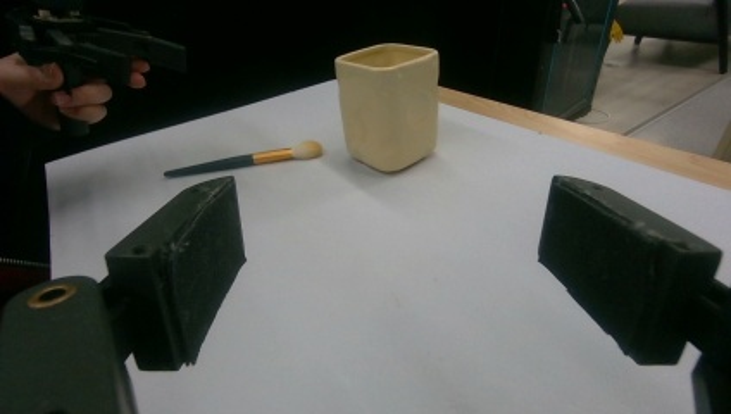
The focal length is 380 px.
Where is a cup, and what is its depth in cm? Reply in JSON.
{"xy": [387, 73], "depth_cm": 33.2}
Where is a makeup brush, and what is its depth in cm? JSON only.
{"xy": [307, 150], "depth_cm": 44.4}
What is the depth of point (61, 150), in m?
0.56
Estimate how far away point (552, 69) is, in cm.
160.1
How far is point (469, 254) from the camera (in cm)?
28.7
